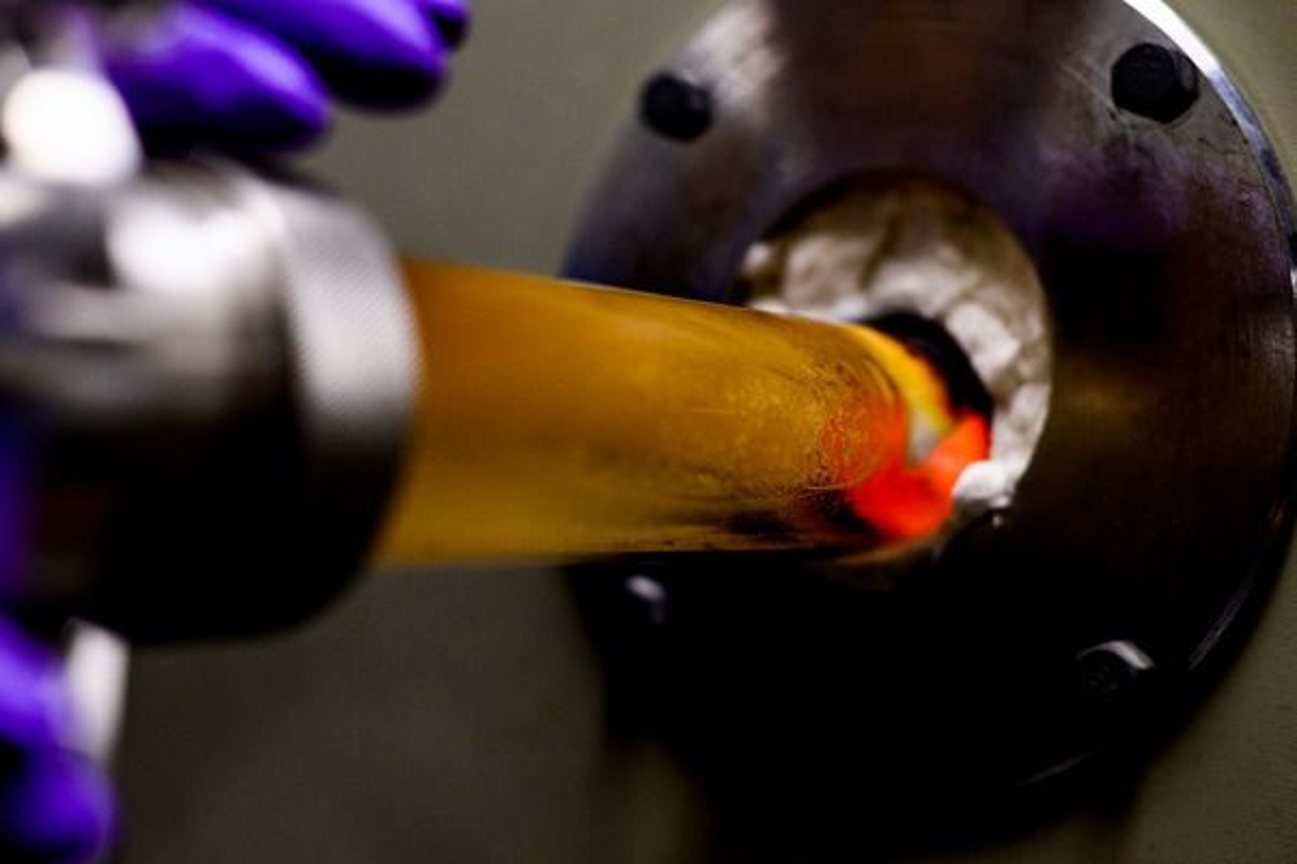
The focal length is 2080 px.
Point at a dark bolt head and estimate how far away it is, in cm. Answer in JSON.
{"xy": [1153, 82], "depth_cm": 45.2}
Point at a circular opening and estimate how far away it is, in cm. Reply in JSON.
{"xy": [931, 285], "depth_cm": 49.3}
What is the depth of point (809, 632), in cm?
49.3
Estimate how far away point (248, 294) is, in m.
0.31
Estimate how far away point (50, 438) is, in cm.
30.0
